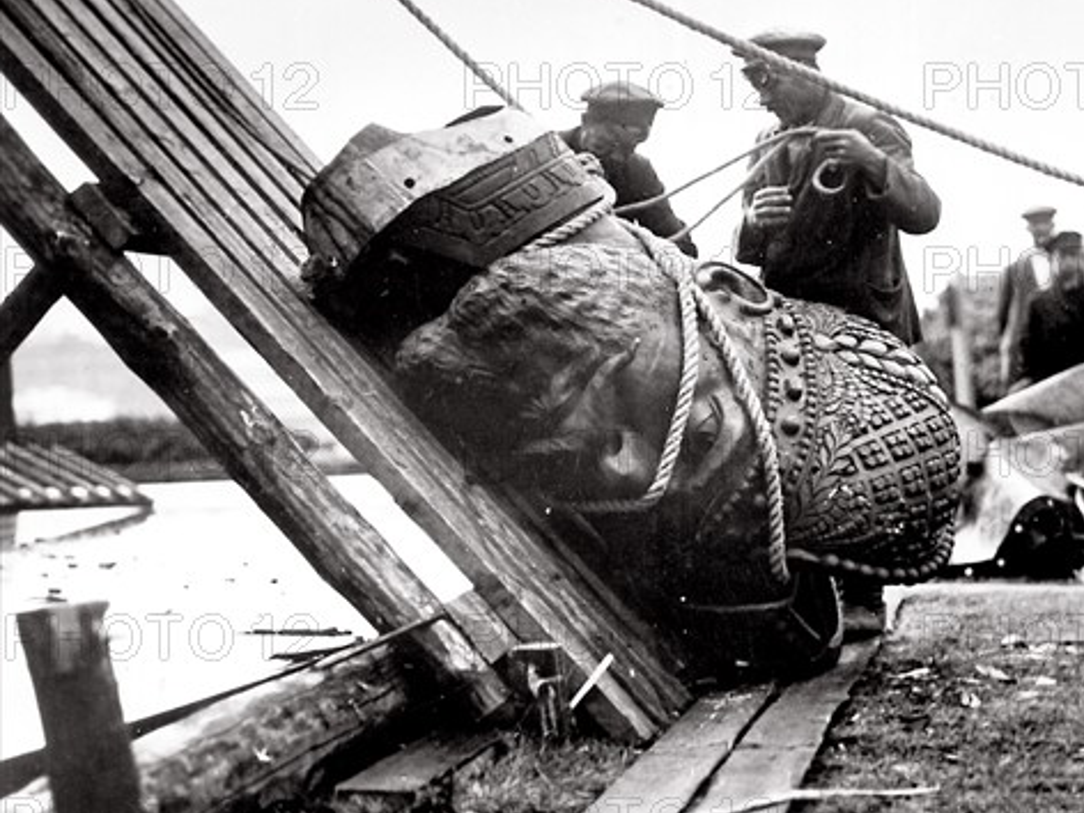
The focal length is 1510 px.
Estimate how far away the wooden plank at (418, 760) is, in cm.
290.2
